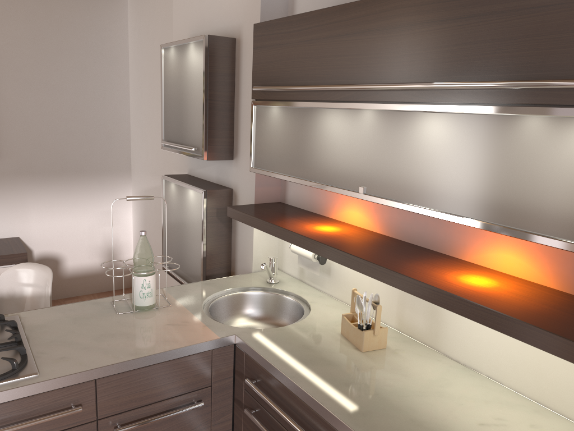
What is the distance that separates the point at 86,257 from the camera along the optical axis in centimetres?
443

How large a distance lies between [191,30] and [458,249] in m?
2.03

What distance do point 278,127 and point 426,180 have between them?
75cm

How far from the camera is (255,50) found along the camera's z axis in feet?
6.57

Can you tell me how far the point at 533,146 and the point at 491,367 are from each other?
31.7 inches

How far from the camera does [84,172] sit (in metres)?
4.29

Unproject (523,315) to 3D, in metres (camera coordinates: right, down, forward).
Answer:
(0.57, 0.24, 1.19)

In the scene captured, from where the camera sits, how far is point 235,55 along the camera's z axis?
2.47 meters

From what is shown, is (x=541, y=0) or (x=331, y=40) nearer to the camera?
(x=541, y=0)

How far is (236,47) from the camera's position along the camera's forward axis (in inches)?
96.7

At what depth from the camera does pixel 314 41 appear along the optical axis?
169cm

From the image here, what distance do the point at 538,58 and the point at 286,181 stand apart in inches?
59.0

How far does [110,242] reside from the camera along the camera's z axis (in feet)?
14.9

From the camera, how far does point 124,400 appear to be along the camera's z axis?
5.31 ft

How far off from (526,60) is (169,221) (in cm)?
228

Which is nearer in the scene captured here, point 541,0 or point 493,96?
point 541,0

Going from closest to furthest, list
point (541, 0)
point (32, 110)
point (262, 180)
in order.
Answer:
1. point (541, 0)
2. point (262, 180)
3. point (32, 110)

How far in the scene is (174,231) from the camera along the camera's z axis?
2.91 meters

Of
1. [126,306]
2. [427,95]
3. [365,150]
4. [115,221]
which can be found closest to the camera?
[427,95]

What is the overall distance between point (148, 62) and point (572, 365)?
140 inches

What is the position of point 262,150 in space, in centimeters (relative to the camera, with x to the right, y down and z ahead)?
(-10, -27, 203)

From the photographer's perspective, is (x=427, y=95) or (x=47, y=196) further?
(x=47, y=196)

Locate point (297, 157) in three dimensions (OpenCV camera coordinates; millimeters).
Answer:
(40, -212, 1832)
